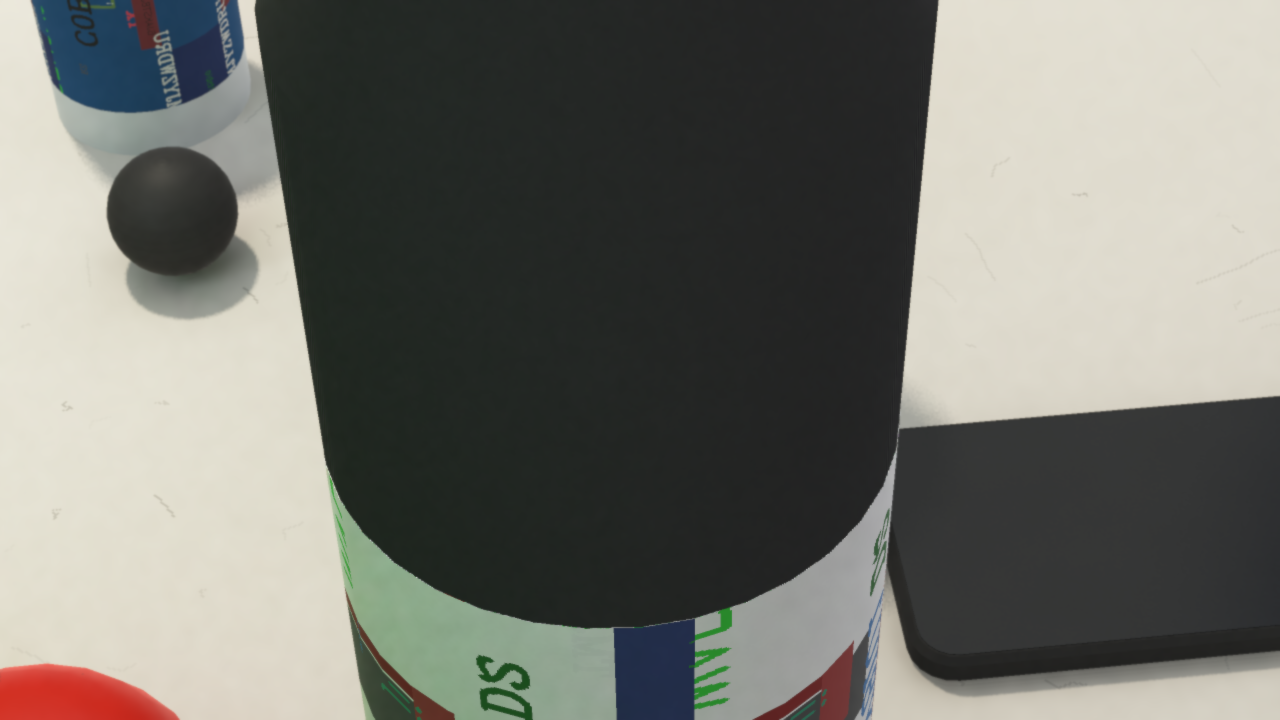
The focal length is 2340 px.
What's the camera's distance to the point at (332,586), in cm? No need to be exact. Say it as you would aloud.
fifty-three centimetres
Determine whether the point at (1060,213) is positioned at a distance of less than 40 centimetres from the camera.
no
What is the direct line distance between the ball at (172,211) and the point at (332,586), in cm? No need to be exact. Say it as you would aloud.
eleven centimetres
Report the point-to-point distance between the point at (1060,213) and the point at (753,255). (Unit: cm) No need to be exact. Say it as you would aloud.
thirty-five centimetres
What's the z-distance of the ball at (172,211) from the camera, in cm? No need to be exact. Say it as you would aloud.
fifty-eight centimetres
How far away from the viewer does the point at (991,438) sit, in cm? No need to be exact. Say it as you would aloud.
fifty-five centimetres
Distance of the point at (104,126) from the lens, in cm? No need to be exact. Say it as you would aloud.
sixty-four centimetres
